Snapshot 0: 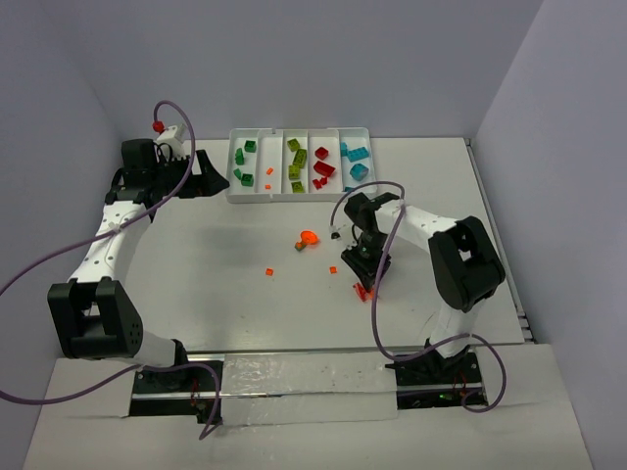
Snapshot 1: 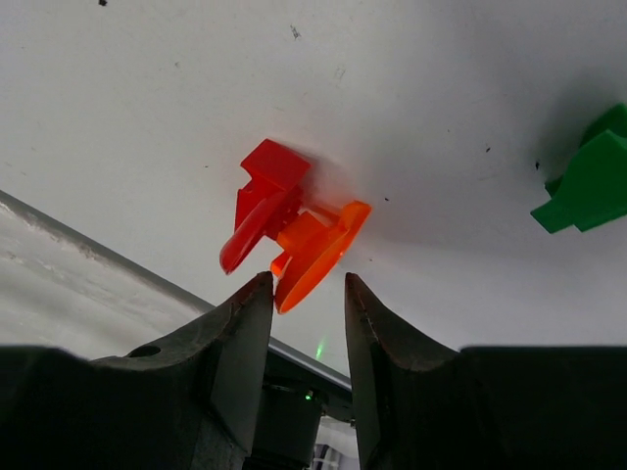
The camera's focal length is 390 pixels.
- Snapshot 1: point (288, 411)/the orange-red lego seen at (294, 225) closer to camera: orange-red lego seen at (294, 225)
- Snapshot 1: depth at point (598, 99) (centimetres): 9.8
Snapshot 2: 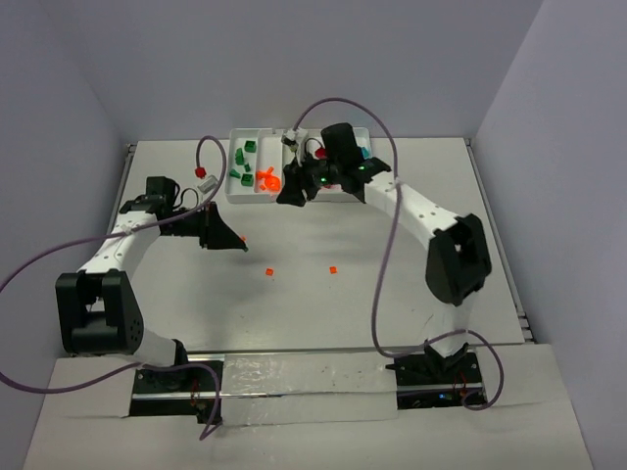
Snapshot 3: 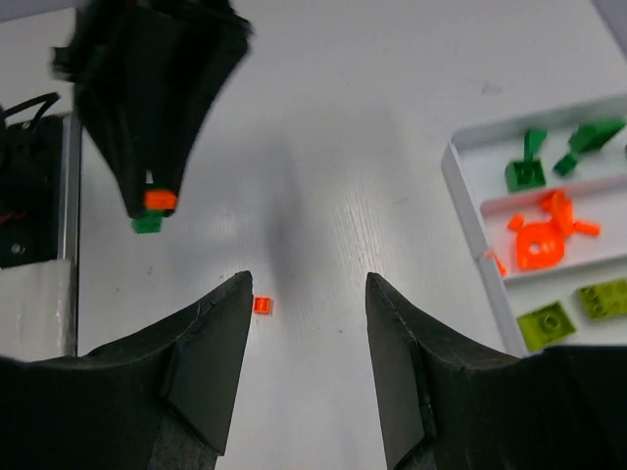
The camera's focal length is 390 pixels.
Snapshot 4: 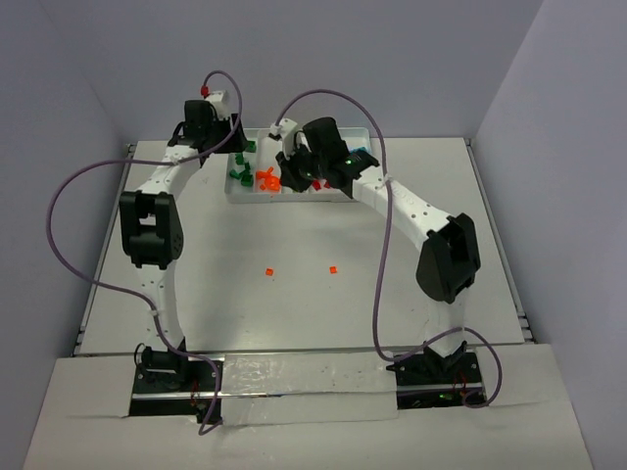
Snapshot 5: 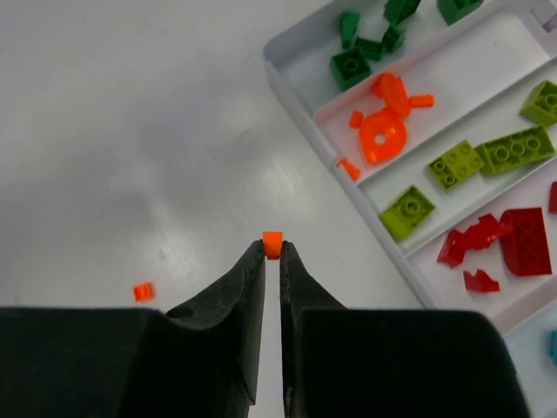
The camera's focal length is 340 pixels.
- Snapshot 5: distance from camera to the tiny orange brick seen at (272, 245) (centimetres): 14.6
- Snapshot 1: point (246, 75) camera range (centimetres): 11.7
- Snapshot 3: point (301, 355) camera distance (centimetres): 38.8
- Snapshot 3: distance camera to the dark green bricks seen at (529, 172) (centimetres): 41.0
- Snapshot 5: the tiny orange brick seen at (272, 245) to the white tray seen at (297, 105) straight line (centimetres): 21.3
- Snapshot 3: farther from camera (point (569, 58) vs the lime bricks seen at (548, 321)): point (569, 58)
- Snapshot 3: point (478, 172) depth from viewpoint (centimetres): 43.5
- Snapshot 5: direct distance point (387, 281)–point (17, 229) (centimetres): 39.6
